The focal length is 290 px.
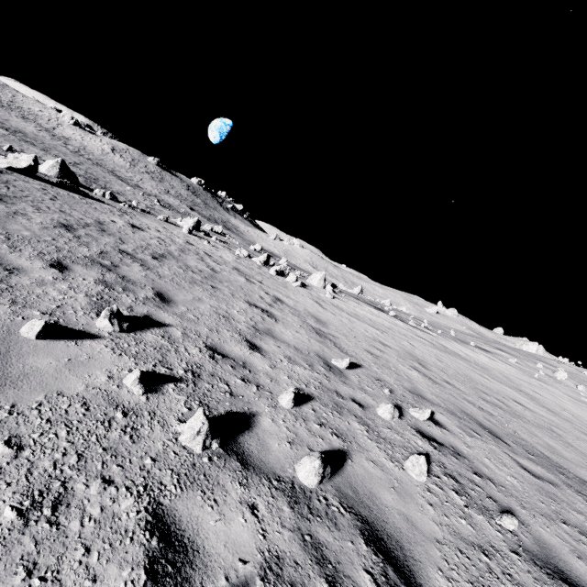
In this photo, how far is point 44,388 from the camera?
2822 millimetres

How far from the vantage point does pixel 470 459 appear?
5258 mm

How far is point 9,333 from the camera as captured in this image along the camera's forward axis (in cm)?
335

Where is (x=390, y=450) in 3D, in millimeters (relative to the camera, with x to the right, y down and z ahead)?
(1448, 2353, 4391)

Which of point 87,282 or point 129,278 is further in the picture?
point 129,278

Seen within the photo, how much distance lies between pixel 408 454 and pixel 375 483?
1260mm

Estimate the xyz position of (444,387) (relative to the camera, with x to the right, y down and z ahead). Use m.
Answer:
(4.69, 2.93, 9.13)

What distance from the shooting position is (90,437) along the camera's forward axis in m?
2.53

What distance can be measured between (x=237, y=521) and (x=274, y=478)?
65 cm

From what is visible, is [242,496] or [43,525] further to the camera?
[242,496]

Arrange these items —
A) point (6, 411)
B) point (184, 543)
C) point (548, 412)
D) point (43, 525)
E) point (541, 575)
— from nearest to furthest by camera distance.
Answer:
point (43, 525), point (184, 543), point (6, 411), point (541, 575), point (548, 412)

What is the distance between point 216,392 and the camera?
3961mm

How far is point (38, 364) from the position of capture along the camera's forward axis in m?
3.08

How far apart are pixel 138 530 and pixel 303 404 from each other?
286cm

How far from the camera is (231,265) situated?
1516 centimetres

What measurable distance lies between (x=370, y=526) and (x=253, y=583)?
1.39m

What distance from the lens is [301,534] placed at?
2.51 m

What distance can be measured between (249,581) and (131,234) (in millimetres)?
12793

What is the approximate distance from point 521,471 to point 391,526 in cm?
440

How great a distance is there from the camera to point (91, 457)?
7.79ft

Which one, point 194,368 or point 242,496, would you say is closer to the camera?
point 242,496

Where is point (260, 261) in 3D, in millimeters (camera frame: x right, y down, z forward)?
(-2356, -2227, 20656)

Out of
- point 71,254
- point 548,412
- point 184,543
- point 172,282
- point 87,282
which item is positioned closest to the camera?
point 184,543
